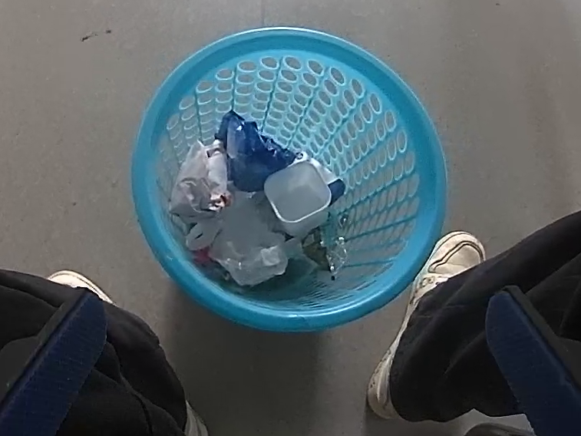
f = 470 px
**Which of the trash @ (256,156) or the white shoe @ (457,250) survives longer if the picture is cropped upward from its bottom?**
The trash

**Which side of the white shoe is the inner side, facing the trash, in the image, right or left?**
Left

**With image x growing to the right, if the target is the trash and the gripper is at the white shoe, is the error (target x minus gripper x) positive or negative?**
Negative

